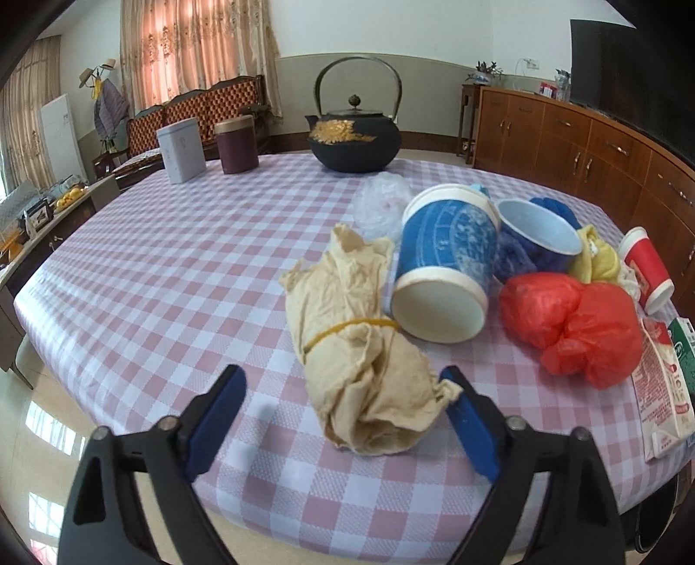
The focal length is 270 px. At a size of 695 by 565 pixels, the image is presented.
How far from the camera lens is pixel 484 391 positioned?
0.401 feet

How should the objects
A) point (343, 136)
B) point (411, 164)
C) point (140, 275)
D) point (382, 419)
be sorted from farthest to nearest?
1. point (411, 164)
2. point (343, 136)
3. point (140, 275)
4. point (382, 419)

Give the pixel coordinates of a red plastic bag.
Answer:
(573, 321)

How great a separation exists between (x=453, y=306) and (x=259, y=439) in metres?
0.12

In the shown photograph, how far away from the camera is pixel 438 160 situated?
2004 mm

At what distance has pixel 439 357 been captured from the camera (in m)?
0.14

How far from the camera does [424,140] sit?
2.18 m

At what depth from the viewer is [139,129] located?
1.73 metres

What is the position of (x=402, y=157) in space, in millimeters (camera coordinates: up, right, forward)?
(1202, 545, 2033)

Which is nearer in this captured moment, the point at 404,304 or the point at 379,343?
the point at 379,343

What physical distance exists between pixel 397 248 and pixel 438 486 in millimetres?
177

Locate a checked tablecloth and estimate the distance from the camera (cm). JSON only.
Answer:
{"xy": [173, 278], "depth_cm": 20.6}

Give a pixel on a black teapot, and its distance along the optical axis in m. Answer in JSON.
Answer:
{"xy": [354, 134], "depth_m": 0.313}

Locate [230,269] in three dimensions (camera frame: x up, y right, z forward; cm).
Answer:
(2.2, -9.1, 20.9)

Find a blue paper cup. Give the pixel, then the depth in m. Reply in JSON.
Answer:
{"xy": [442, 270], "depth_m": 0.117}

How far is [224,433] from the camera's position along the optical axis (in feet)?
0.28

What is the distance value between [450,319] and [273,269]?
0.455 feet

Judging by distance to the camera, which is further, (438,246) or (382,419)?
(438,246)

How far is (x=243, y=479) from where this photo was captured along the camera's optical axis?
0.311ft

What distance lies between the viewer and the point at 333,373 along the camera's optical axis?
9.9 centimetres

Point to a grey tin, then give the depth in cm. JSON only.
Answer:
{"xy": [180, 152], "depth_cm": 39.1}

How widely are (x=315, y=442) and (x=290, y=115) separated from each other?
2655 mm

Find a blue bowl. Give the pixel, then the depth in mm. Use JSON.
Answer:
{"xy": [539, 234], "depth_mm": 189}
